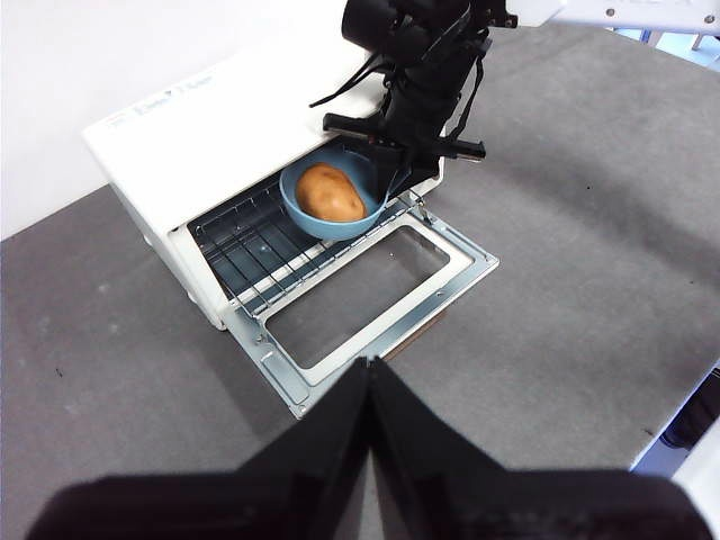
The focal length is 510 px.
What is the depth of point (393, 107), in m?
0.478
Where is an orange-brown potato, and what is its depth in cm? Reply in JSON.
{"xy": [326, 194], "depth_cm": 54.9}
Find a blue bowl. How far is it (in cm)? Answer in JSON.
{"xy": [356, 165], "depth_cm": 58.9}
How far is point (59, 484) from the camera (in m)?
0.529
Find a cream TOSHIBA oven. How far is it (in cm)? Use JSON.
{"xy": [194, 158], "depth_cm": 50.5}
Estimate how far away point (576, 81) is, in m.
0.855
